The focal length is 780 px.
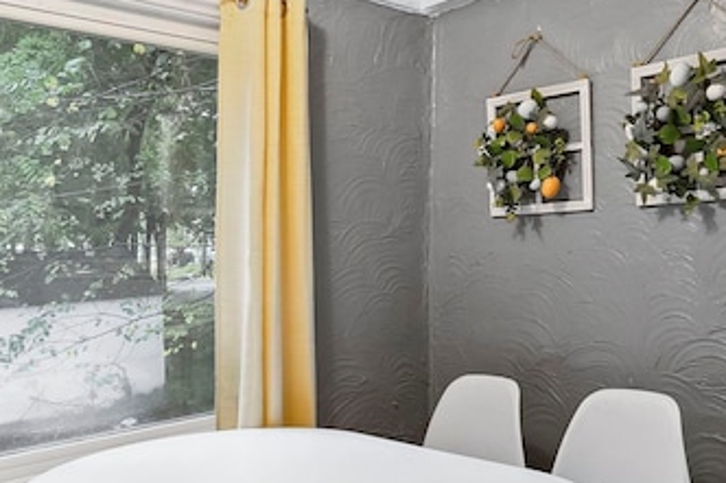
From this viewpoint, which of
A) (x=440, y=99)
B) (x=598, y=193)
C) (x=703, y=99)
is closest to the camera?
(x=703, y=99)

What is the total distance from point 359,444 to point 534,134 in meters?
1.08

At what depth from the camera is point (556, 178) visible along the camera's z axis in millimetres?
2313

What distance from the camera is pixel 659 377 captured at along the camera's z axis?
6.82ft

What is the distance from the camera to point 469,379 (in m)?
2.27

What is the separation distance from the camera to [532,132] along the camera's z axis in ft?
7.71

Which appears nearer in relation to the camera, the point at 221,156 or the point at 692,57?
the point at 692,57

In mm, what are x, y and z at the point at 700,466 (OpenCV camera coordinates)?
(906, 606, 1987)

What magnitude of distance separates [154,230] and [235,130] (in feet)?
1.23

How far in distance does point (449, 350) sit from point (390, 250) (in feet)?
1.35

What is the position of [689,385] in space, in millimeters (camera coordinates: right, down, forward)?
(882, 390, 2003)

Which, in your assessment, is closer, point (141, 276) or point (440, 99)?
point (141, 276)

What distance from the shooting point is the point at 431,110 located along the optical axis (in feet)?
9.21

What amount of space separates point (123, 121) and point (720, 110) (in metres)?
1.62

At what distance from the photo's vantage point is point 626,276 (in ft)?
7.08

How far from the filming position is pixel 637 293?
213 cm

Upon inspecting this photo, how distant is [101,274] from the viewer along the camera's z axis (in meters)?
2.26

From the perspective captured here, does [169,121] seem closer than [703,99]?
No

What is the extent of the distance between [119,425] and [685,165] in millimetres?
1708

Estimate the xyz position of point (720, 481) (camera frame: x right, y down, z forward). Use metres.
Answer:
(0.94, 0.63, 1.94)

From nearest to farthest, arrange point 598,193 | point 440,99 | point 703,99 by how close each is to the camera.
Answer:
point 703,99
point 598,193
point 440,99

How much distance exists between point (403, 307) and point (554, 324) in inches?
22.9

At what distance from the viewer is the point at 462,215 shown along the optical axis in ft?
8.81
